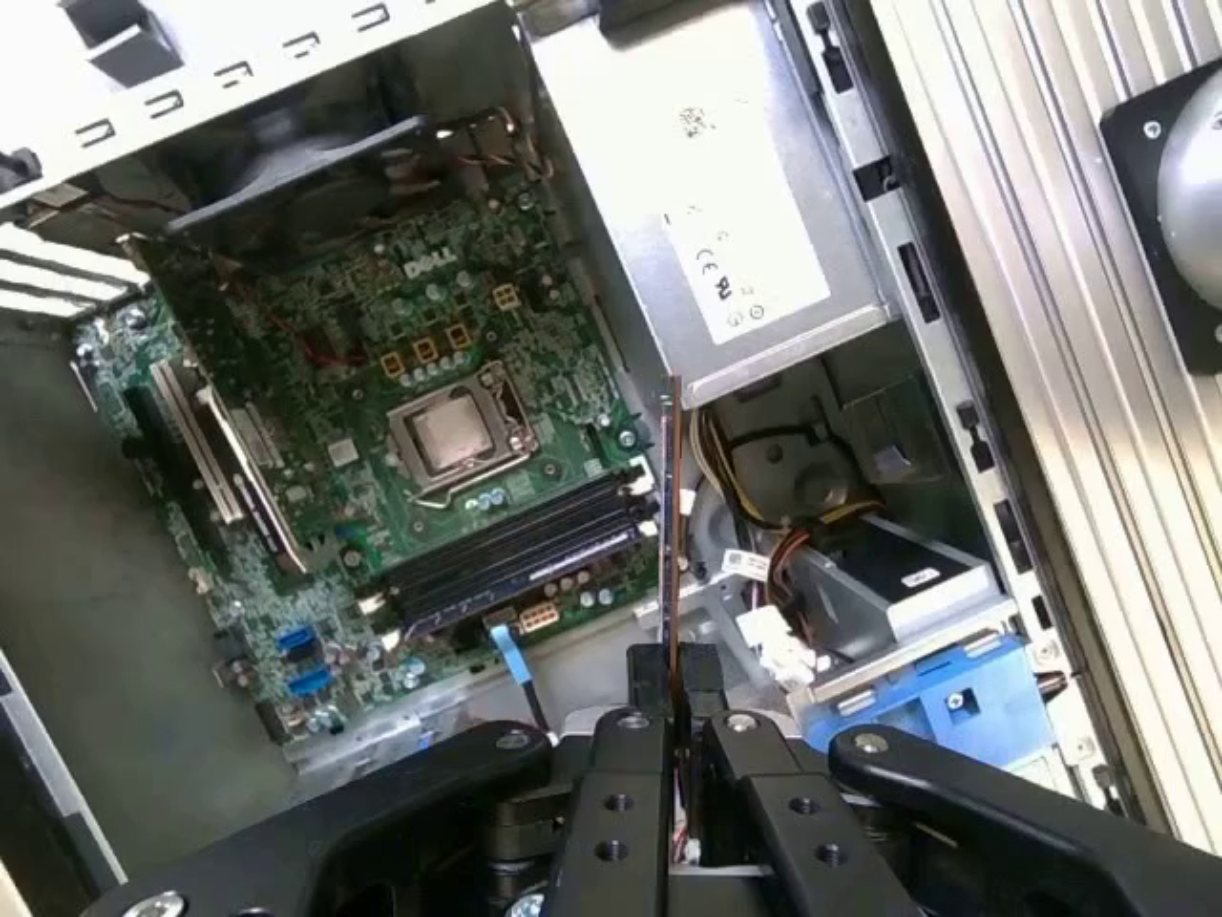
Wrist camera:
How about the processor socket, does it exceed 6 in across? Write 1 for yes and 0 for no.
Answer:
0
what is distance of the processor socket to the camera
Reply in plain English.
Answer:
Approximately 15.3 in.
Kindly provide the distance between the processor socket seen at 461,434 and the blue drive bracket seen at 978,705. Reply in plain English.
Answer:
Roughly 10.3 in in a straight line.
